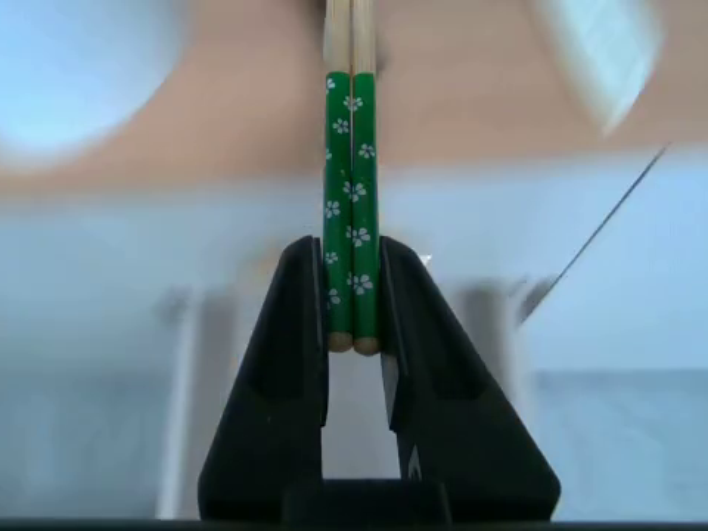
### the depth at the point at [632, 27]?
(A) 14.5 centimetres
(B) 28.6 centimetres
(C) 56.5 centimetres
B

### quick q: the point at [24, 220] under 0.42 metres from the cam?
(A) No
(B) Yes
B

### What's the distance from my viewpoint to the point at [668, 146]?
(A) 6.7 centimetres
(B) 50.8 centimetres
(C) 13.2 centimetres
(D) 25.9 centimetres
D

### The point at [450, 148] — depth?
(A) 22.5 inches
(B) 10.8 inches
B

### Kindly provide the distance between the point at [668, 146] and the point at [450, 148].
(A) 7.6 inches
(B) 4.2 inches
B

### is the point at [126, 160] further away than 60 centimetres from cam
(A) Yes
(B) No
B

